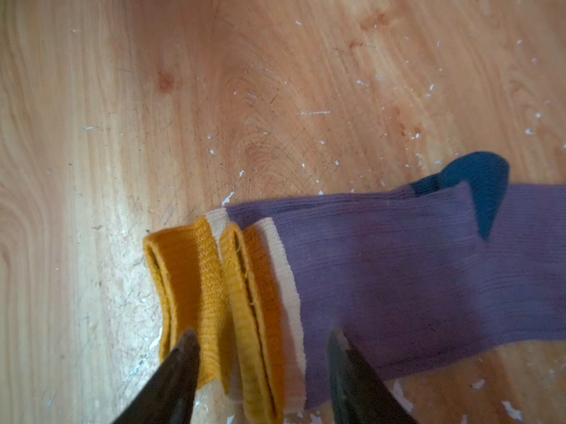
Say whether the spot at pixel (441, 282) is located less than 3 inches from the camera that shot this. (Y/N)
N
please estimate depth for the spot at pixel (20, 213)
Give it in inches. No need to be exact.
5 inches
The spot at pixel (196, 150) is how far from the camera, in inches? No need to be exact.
6 inches
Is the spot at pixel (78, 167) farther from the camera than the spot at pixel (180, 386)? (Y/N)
Y
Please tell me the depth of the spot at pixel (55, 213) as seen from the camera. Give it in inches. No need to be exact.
5 inches
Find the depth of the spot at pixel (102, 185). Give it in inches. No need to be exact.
5 inches
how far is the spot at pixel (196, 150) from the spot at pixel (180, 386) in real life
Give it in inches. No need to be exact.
5 inches
